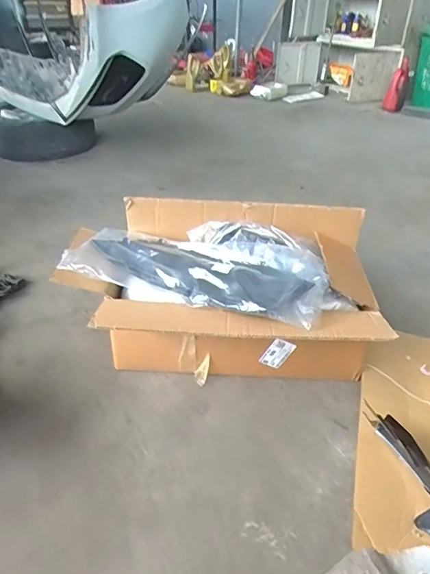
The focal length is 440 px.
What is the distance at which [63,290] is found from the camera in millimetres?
1403

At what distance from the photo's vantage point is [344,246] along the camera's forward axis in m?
1.127

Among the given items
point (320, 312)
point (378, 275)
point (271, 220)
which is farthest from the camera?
point (378, 275)

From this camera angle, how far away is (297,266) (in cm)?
102.0

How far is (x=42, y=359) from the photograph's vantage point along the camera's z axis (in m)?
1.195

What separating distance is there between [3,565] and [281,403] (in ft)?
2.078

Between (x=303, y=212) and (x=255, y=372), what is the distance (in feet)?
1.401

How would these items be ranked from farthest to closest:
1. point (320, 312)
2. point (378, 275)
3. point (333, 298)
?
point (378, 275), point (333, 298), point (320, 312)

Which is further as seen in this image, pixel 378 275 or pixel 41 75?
pixel 41 75

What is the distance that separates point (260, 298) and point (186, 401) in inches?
12.78

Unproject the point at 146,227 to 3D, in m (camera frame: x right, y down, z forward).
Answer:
(-0.185, -0.163, 1.206)

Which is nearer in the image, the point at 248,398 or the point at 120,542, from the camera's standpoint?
the point at 120,542

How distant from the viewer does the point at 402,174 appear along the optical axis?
7.273 ft

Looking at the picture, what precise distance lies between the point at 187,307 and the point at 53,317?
534 millimetres

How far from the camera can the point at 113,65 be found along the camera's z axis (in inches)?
69.51

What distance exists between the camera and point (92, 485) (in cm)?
89.4

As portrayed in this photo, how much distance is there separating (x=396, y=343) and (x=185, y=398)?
0.594 meters

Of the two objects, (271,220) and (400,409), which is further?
(271,220)

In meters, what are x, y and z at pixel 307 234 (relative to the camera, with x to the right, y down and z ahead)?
(0.239, -0.135, 1.144)

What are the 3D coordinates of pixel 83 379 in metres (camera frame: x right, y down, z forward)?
(-0.335, 0.234, 1.127)

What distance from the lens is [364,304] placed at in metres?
1.019

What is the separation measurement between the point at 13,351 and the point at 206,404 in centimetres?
55.6

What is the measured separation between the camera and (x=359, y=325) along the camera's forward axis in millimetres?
917
